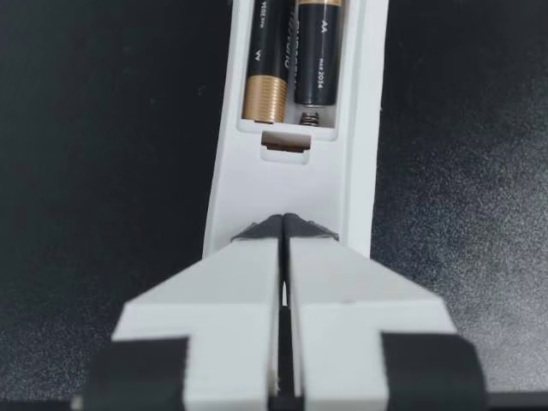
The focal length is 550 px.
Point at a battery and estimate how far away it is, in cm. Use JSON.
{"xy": [269, 60], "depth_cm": 18.2}
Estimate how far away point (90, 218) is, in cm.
20.1
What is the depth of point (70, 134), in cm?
20.5
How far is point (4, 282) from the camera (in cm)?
19.8
